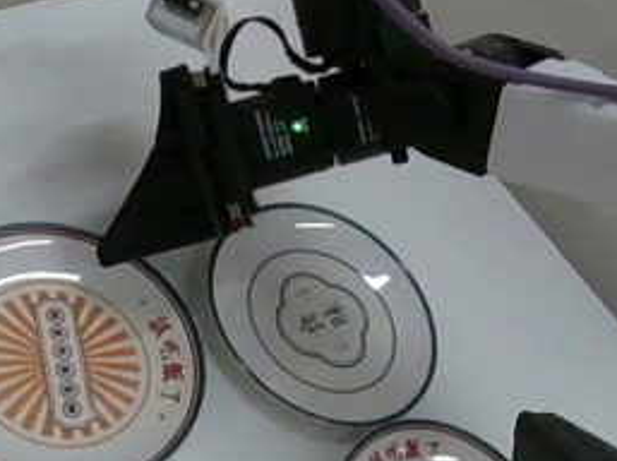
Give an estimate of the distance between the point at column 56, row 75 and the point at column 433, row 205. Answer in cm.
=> 32.3
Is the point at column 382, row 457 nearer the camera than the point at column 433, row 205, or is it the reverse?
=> point at column 382, row 457
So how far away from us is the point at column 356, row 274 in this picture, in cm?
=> 70.4
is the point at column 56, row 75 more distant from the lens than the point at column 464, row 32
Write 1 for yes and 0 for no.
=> 0
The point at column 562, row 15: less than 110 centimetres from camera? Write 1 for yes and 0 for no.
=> 1
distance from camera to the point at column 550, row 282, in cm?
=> 81.7
